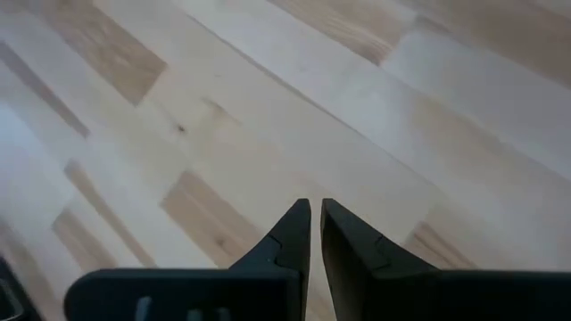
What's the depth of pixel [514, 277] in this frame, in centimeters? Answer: 3.5 cm.
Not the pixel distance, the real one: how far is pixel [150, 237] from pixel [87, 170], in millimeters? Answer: 90 mm.
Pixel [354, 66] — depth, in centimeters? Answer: 19.8 cm.
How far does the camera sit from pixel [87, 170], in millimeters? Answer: 253 mm.
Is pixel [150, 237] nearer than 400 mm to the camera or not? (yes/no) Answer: Yes.
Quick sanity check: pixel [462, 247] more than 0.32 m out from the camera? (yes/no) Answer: No.
